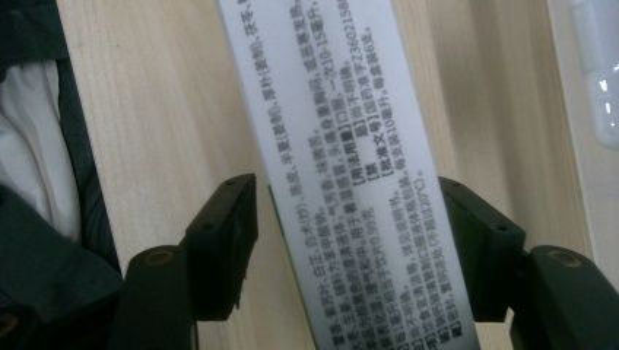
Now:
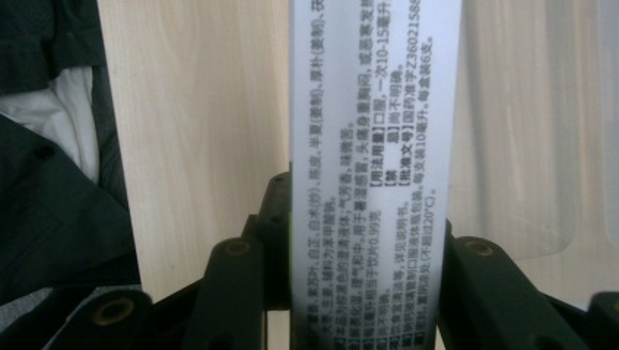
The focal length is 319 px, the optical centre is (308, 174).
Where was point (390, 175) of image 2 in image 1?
moved
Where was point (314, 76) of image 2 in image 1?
moved
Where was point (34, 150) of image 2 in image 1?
out of view
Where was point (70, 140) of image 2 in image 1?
[28, 178]
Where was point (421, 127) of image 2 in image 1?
moved
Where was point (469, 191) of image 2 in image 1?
out of view
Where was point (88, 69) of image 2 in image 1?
[50, 65]
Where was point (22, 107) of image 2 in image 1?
out of view
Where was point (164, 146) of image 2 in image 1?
[183, 176]
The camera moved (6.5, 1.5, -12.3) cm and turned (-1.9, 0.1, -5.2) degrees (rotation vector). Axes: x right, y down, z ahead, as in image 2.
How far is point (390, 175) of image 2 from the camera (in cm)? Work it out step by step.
Match in image 1: it moved, so can't triangulate
Depth by eye ≈ 6.3 cm
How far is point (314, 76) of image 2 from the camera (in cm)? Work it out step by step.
Match in image 1: it moved, so can't triangulate
Depth by eye ≈ 6.0 cm
